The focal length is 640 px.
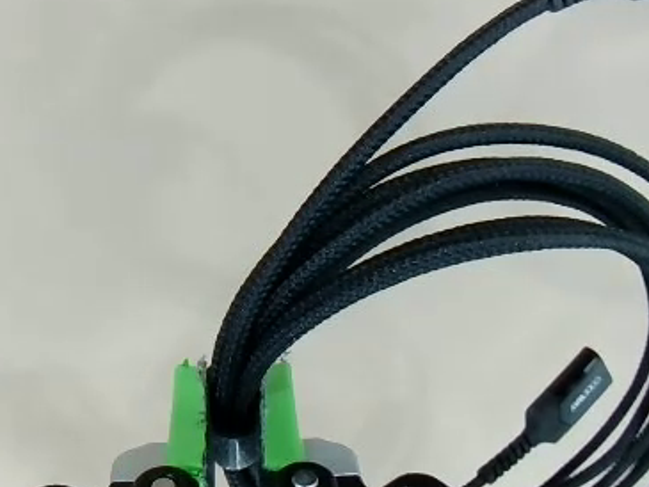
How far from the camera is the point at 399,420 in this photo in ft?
1.107

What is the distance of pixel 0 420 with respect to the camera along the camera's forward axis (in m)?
0.335

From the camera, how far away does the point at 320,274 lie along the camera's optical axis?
0.441ft

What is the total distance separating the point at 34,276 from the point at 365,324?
0.167m

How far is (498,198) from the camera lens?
0.445ft

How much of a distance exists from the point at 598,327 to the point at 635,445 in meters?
0.169

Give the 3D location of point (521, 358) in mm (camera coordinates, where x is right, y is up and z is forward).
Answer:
(105, -59, 325)

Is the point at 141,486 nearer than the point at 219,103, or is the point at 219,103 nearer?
the point at 141,486

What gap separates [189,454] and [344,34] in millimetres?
198

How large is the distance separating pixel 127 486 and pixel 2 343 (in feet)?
0.830

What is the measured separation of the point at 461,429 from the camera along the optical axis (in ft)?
1.120

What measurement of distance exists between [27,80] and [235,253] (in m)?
0.126

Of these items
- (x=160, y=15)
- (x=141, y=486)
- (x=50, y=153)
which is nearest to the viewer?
(x=141, y=486)

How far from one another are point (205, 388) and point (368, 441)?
22.4 centimetres

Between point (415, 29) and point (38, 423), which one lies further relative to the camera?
point (38, 423)

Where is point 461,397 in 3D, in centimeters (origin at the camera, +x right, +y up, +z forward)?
(7.4, -8.1, 33.3)

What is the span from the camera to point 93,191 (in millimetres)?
284

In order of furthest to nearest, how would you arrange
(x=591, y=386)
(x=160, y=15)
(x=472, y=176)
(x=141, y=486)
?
1. (x=160, y=15)
2. (x=591, y=386)
3. (x=472, y=176)
4. (x=141, y=486)

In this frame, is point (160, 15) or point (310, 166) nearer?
point (160, 15)

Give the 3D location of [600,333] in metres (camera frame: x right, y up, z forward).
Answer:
(0.148, -0.047, 0.322)

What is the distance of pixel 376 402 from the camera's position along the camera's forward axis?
0.333 meters

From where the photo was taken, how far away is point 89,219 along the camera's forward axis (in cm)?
28.9

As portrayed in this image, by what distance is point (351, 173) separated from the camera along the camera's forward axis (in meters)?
0.133
